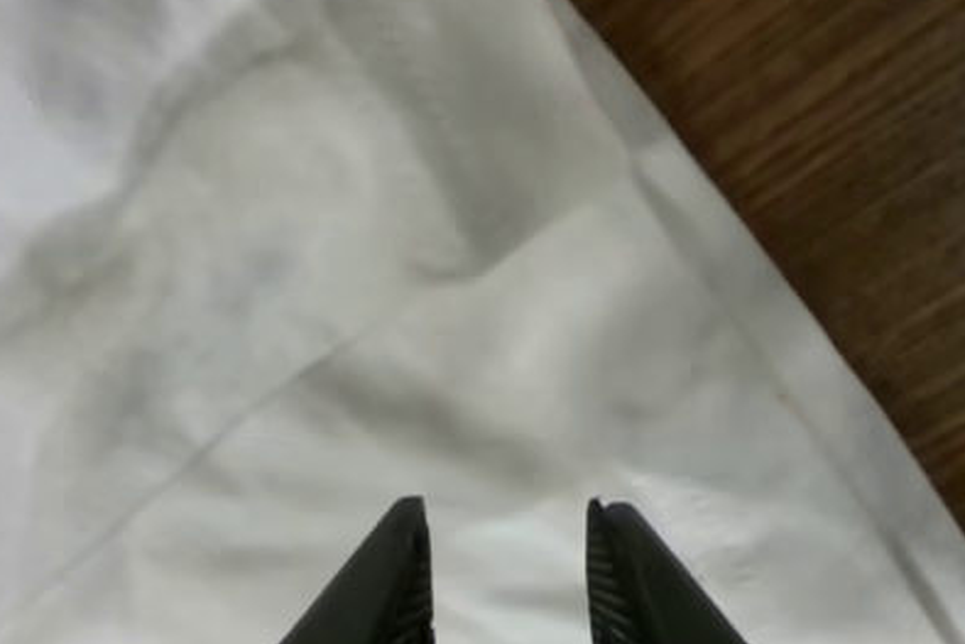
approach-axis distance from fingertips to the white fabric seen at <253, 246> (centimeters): 3.4
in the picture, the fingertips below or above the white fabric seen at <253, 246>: below
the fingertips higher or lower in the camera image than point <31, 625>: higher
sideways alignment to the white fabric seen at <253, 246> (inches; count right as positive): -1.6
